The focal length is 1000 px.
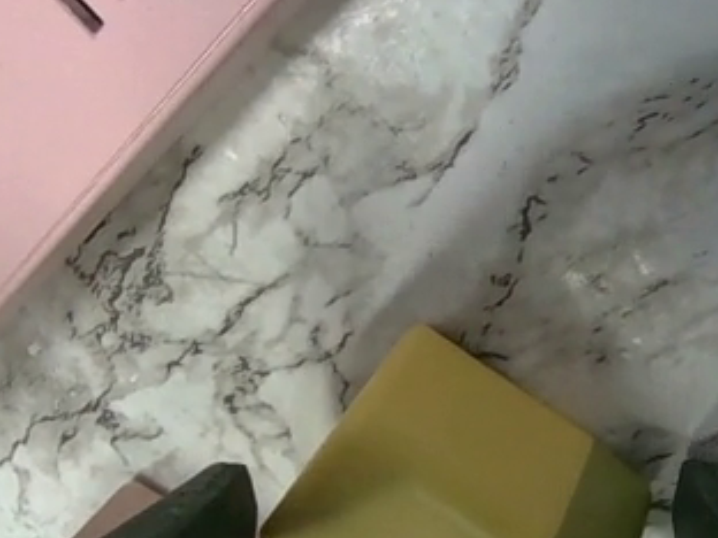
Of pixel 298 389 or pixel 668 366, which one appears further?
pixel 298 389

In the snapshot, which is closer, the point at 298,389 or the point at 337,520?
the point at 337,520

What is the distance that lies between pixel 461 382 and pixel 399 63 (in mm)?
44

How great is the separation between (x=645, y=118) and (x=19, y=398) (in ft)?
0.445

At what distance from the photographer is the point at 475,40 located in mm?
124

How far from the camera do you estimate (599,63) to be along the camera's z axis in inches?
4.65

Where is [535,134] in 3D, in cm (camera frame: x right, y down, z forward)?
(2.3, -1.7, 12.7)

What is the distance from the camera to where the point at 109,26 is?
4.38 inches

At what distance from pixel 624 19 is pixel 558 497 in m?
0.063

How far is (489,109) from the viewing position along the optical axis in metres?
0.128

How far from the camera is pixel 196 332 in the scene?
171 mm

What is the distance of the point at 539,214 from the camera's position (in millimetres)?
132

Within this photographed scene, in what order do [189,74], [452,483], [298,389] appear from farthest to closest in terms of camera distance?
[298,389], [452,483], [189,74]

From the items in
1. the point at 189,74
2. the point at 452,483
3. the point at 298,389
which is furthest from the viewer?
the point at 298,389

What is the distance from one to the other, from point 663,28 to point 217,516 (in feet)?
0.265

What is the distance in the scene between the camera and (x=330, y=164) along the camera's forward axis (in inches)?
5.60

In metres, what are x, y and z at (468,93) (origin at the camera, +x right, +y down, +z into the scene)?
(0.014, -0.022, 0.128)

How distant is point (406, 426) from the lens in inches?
5.30

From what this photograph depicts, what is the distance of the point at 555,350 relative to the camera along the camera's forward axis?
0.466 ft

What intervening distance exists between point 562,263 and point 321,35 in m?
0.043

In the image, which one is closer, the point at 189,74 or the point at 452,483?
the point at 189,74

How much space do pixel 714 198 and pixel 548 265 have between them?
2.5 cm

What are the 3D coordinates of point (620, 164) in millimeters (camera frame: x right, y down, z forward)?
(33, -13, 123)
